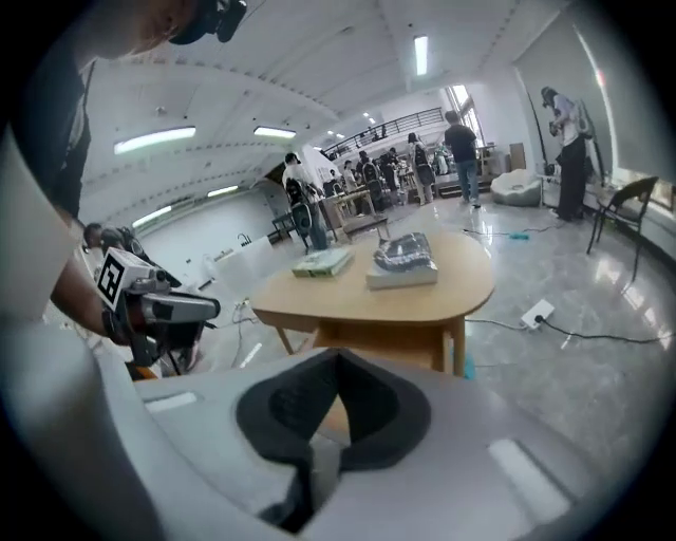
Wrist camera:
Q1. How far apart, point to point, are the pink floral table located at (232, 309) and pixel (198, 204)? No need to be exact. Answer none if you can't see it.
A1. none

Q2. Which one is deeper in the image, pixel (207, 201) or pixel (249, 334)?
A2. pixel (207, 201)

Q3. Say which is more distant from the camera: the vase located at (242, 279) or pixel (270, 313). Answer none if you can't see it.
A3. none

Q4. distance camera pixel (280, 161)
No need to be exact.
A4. approx. 4.5 metres

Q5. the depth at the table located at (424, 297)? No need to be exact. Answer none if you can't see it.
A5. approx. 0.3 metres

